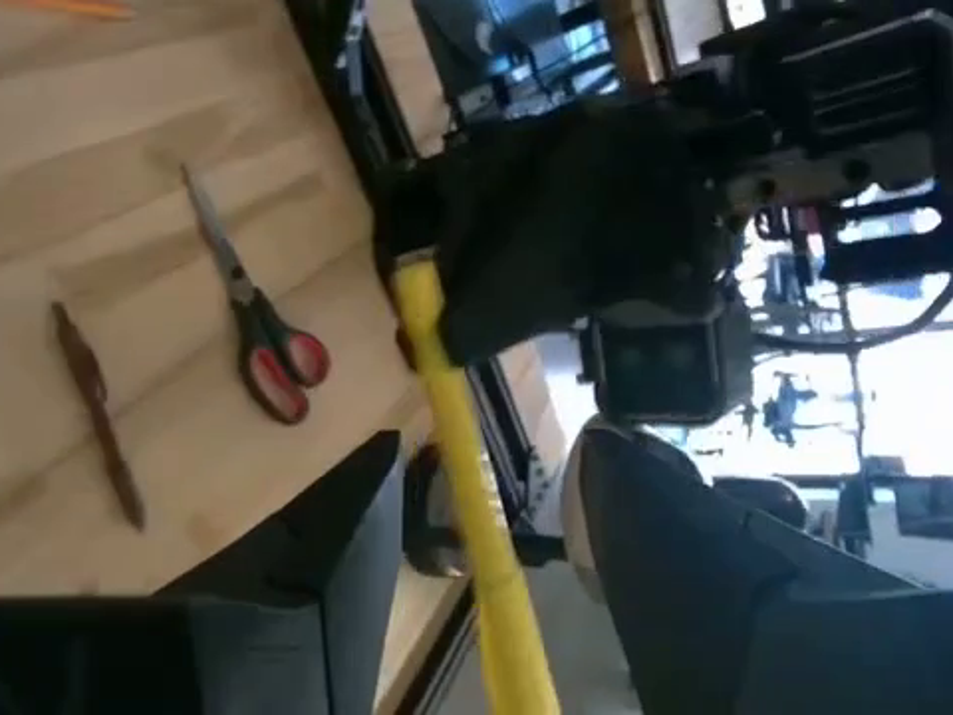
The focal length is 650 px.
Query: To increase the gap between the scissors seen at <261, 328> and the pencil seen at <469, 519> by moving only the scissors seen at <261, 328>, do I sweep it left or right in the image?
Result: left
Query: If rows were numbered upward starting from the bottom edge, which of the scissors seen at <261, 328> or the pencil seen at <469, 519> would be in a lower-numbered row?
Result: the pencil
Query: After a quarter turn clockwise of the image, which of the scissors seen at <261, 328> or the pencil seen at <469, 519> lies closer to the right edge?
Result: the scissors
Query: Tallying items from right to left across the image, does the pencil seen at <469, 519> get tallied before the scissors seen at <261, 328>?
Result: yes
